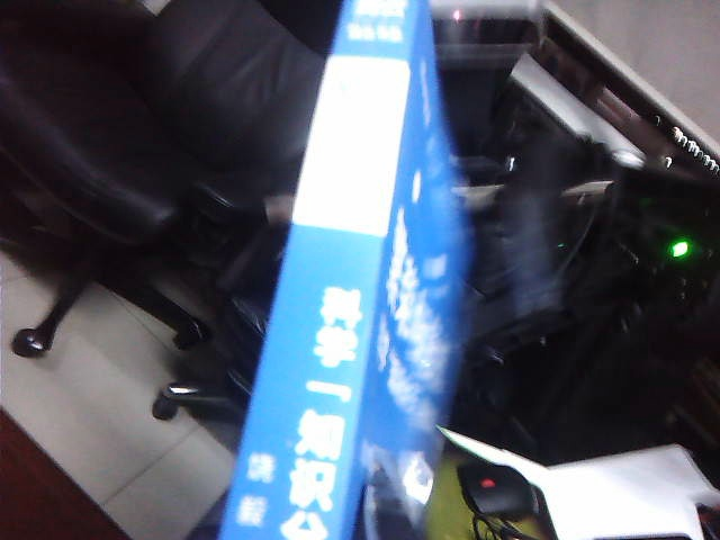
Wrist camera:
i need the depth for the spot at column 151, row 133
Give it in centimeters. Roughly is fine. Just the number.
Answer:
125
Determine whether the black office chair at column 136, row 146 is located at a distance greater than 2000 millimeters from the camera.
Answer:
No.
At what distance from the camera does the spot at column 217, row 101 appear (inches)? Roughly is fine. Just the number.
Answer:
51
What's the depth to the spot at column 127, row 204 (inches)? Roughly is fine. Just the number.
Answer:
40
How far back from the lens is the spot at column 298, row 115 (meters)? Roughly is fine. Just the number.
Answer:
1.29
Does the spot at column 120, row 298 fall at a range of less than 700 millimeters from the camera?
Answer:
No.
